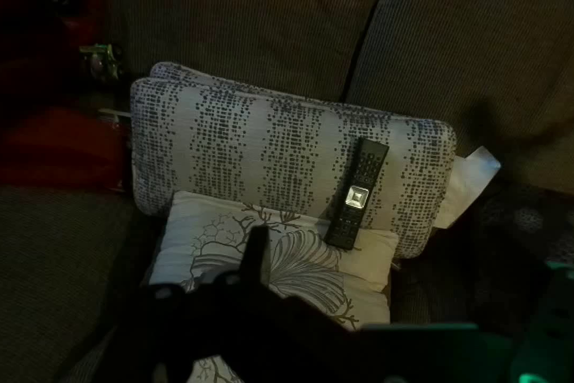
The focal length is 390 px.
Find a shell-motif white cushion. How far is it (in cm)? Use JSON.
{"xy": [301, 260], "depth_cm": 66.1}
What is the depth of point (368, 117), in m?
0.680
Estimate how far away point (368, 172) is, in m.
0.635
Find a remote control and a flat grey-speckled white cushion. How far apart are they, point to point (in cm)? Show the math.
Remote control: pixel (351, 212), depth ≈ 65.2 cm
Flat grey-speckled white cushion: pixel (231, 144), depth ≈ 64.2 cm
Difference in the image plane ≈ 22.9 cm
Depth difference = 65.2 - 64.2 = 1.0 cm
Distance = sqrt(difference in the image plane^2 + depth difference^2) = sqrt(22.9^2 + 1.0^2) = 22.9 cm
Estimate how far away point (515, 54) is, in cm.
67.7
